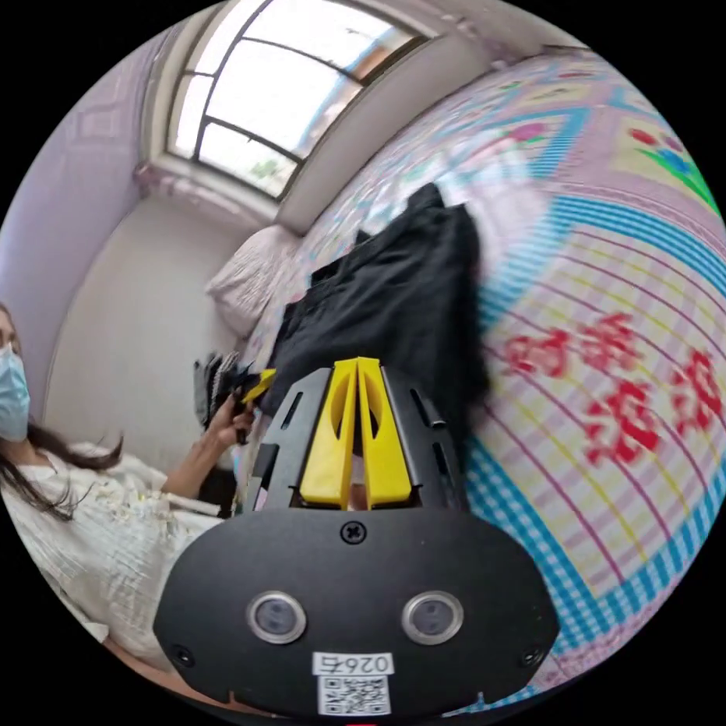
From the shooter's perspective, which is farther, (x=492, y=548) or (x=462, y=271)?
(x=462, y=271)

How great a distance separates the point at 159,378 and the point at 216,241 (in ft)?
5.466

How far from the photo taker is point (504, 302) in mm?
164

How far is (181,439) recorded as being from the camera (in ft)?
6.223

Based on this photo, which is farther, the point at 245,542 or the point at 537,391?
the point at 537,391

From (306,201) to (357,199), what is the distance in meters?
1.332

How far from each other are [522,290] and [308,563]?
21.5cm

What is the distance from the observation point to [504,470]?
0.385 ft

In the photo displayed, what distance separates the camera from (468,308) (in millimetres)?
185

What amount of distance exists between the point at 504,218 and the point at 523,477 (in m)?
0.256

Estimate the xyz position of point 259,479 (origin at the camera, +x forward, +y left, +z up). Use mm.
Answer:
(63, 35, -39)

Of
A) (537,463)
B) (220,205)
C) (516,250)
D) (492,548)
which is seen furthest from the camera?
(220,205)

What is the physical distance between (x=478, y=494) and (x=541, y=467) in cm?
4.6

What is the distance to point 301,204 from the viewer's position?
1831 millimetres

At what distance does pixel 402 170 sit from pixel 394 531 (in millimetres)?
860

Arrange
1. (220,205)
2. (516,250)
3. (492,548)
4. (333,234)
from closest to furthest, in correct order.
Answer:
(492,548) < (516,250) < (333,234) < (220,205)

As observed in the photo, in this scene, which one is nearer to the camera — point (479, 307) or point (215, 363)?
point (479, 307)

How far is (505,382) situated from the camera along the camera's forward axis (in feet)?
0.464

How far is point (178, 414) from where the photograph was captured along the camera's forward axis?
1890mm

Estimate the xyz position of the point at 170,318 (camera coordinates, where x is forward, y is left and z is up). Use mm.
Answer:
(1811, 2047, 496)

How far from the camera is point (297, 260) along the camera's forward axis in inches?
59.28

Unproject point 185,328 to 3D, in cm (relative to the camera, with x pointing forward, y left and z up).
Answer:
(191.3, 191.0, 38.8)

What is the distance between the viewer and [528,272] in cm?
15.2
